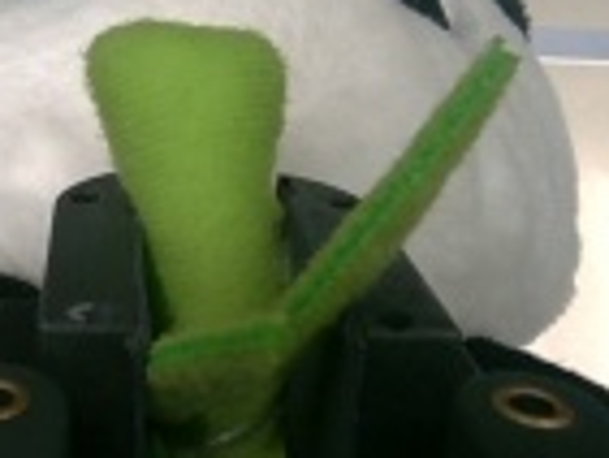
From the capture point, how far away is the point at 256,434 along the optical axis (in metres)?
0.096

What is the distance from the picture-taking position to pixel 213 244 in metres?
0.094

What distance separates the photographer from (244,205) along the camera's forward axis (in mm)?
96

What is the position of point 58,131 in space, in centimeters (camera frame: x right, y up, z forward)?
(-3.2, 1.3, 12.0)

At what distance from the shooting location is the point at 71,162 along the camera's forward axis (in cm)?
12.0

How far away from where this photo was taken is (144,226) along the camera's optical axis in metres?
0.097

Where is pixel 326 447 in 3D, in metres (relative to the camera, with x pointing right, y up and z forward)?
(0.001, -0.019, 0.085)

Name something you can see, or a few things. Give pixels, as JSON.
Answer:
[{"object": "green bamboo stalk", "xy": [196, 149]}]

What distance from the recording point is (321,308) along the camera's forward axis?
0.278 feet

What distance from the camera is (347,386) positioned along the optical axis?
81 mm

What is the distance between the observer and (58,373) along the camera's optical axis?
2.88 inches
